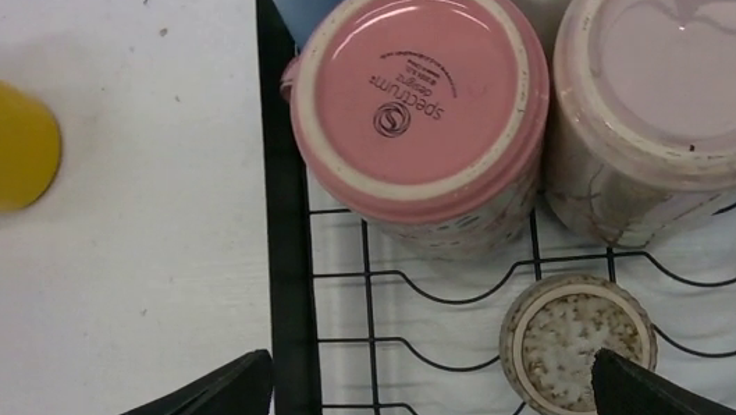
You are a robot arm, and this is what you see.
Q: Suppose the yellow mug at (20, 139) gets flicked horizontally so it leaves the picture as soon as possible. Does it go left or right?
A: Left.
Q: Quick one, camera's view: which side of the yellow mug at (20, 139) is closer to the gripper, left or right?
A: Right.
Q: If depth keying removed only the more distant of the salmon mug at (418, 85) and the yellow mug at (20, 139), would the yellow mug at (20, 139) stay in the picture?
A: No.
